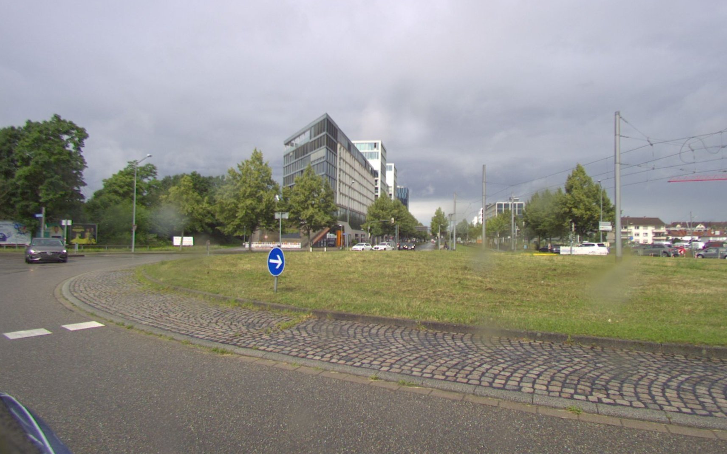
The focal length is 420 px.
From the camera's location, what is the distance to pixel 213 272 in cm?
1455

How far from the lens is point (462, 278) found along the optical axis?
1131cm

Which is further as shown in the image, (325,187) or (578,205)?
(578,205)

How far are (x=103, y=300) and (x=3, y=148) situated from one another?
5560 cm

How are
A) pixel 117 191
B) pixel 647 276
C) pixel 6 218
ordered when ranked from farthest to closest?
pixel 117 191 > pixel 6 218 > pixel 647 276

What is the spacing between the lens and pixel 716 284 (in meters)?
11.1

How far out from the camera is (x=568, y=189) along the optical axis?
7276 cm

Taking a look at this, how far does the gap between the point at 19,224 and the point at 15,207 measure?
6.28 ft

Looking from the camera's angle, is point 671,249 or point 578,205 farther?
point 578,205

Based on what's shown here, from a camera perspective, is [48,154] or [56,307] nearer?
[56,307]

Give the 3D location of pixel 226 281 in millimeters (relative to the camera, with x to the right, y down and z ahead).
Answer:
(-3674, 1414, 11527)

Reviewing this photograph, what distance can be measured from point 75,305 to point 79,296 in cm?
136

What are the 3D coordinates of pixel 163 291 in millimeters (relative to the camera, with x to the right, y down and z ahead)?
(-4737, 1485, 10199)

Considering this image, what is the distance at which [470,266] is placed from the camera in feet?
53.9

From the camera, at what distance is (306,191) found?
60821 mm

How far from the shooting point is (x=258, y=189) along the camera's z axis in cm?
5561

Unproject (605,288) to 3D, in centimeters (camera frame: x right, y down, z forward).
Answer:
(578, 143, 1001)

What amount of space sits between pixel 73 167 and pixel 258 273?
65.8 m

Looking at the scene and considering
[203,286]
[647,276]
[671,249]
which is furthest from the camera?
[671,249]

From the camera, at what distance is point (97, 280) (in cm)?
1315

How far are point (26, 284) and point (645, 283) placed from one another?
1737 centimetres

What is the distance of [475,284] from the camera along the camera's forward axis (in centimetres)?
999

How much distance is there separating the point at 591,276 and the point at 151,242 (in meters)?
69.0
